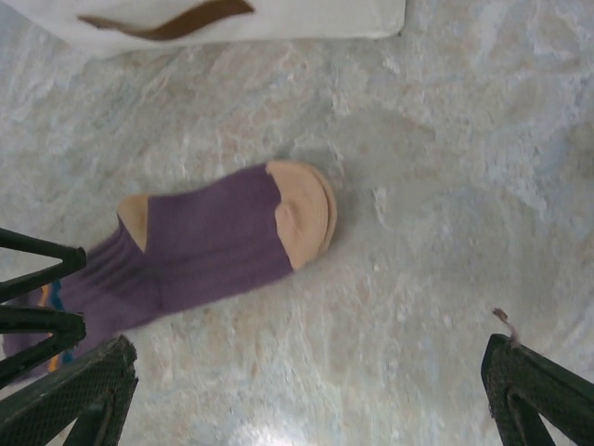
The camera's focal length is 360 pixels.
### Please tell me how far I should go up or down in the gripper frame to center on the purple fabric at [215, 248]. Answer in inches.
down by 2.0 inches

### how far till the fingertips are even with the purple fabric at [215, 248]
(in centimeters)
14.4 centimeters

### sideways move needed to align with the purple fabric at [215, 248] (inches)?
left by 2.4 inches

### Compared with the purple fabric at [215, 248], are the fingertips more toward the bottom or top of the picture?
bottom

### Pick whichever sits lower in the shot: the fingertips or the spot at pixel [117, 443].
the spot at pixel [117, 443]

